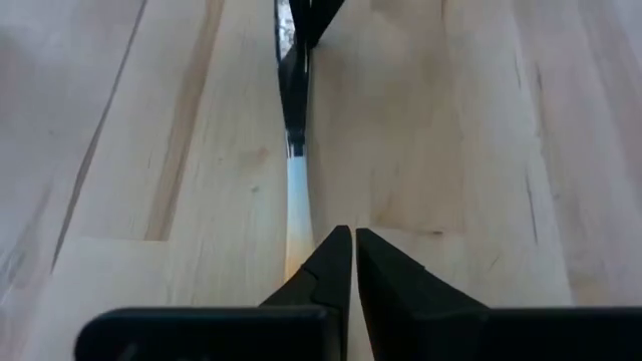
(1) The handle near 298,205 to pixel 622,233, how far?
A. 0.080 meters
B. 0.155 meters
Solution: B
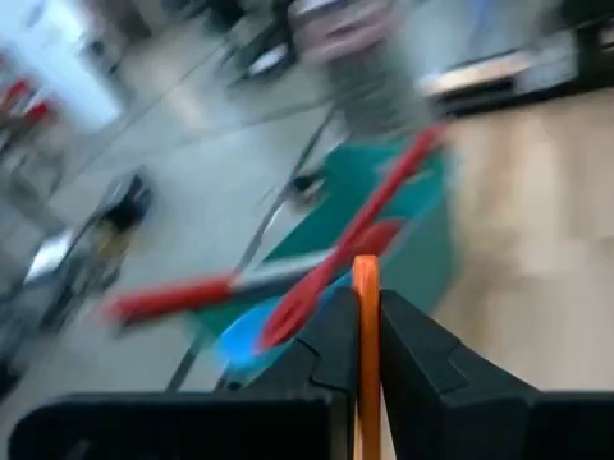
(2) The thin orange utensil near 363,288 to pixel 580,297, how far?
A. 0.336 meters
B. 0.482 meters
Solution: A
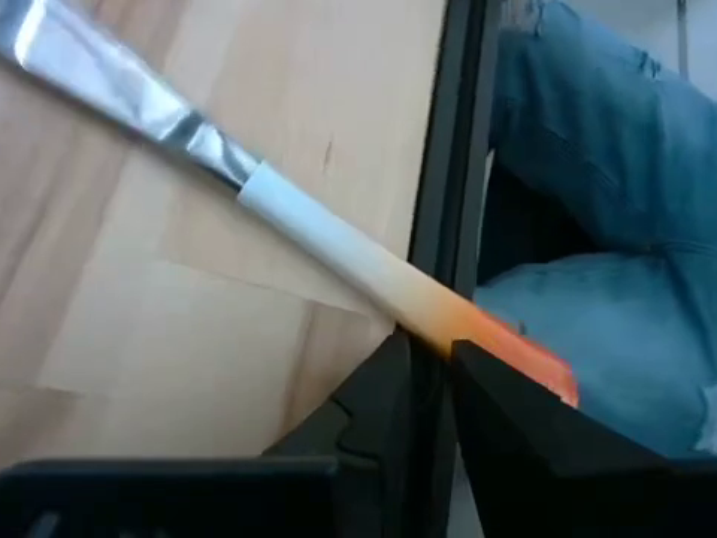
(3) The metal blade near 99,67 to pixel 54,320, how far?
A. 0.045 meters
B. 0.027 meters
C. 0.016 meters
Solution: A
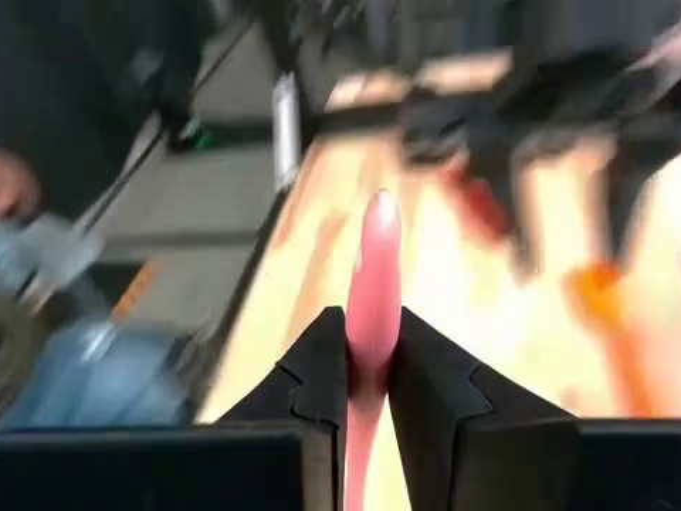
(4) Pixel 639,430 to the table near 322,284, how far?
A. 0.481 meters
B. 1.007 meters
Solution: A
